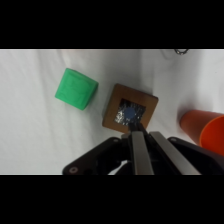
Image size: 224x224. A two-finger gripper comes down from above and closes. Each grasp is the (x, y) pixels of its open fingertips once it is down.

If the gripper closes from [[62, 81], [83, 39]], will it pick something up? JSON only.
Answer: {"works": false, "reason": "finger_hits_object"}

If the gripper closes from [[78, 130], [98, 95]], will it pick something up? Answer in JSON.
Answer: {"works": false, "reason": "slips"}

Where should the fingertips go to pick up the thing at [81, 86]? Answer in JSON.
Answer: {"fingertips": [[72, 109], [87, 67]]}

